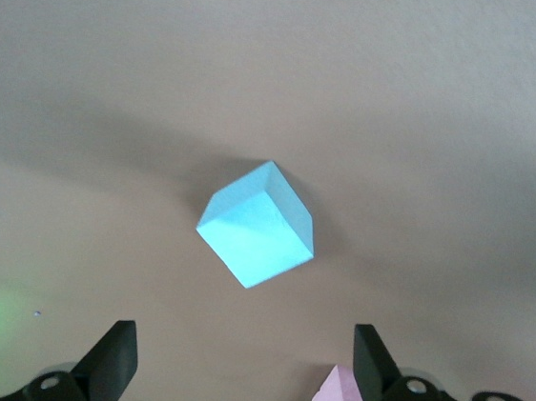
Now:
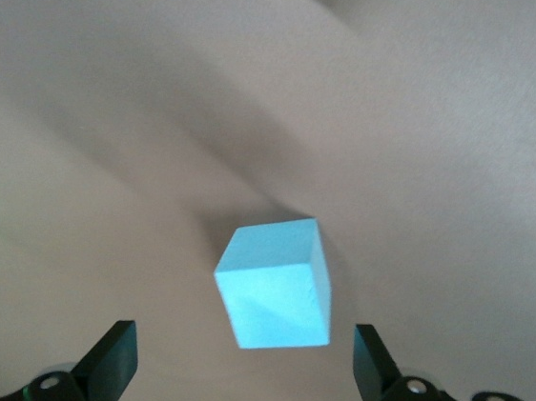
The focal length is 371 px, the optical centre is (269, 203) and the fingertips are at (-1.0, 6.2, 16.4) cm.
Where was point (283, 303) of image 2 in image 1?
[260, 233]
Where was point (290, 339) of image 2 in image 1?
[282, 263]
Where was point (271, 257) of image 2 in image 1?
[238, 200]
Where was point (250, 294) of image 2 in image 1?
[231, 236]
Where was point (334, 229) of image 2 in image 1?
[291, 164]
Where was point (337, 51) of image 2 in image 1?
[226, 12]
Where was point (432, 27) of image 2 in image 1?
out of view
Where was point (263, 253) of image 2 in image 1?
[232, 200]
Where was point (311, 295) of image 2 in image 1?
[279, 218]
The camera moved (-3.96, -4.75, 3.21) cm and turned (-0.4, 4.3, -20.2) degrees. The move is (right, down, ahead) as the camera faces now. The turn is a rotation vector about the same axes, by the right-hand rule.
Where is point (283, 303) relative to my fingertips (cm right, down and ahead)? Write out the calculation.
Same point in image 1: (260, 233)
Lens distortion: small
With the camera's turn undone = (260, 233) rotated by (0.4, -4.3, 20.2) degrees = (223, 221)
Shift in y = 221 - 303 = -82 px
Pixels from centre = 221 - 203 = 18 px
Depth = (focal length * move down - pixels from centre * move ahead) / shift = (371 * (-4.75) - 18 * 3.21) / (-82) = (-1762.25 - 57.78) / (-82) = -1820.03 / (-82) = 22.2 cm
Right of the camera = (x - centre x) * depth / focal length = (283 - 269) * 22.2 / 371 = 0.8 cm
Down from the camera = (y - centre y) * depth / focal length = (303 - 203) * 22.2 / 371 = 6.0 cm
Offset = (right, down, depth) - fingertips = (0.8, 6.0, 22.2) - (-1.0, 6.2, 16.4) = (1.8, -0.2, 5.8) cm
Would closing now pinch that exact spot? no
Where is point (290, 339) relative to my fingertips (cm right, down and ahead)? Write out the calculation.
Same point in image 1: (282, 263)
Lens distortion: small
With the camera's turn undone = (282, 263) rotated by (0.4, -4.3, 20.2) degrees = (234, 256)
Shift in y = 256 - 339 = -83 px
Pixels from centre = 256 - 203 = 53 px
Depth = (focal length * move down - pixels from centre * move ahead) / shift = (371 * (-4.75) - 53 * 3.21) / (-83) = (-1762.25 - 170.13) / (-83) = -1932.38 / (-83) = 23.3 cm
Right of the camera = (x - centre x) * depth / focal length = (290 - 269) * 23.3 / 371 = 1.3 cm
Down from the camera = (y - centre y) * depth / focal length = (339 - 203) * 23.3 / 371 = 8.5 cm
Offset = (right, down, depth) - fingertips = (1.3, 8.5, 23.3) - (-1.0, 6.2, 16.4) = (2.3, 2.3, 6.9) cm
Would closing now pinch that exact spot? no
